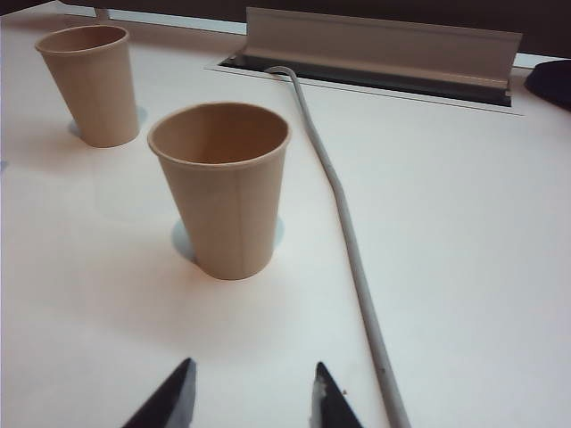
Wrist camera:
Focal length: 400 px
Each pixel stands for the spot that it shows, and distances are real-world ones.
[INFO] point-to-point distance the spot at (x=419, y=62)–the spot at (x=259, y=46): 23.8cm
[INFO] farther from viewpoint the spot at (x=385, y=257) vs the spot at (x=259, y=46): the spot at (x=259, y=46)
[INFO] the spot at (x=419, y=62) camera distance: 54.7cm
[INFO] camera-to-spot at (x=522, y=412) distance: 19.5cm
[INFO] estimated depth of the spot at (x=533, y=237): 29.0cm
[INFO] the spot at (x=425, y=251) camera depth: 28.0cm
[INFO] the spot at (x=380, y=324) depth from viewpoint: 23.4cm
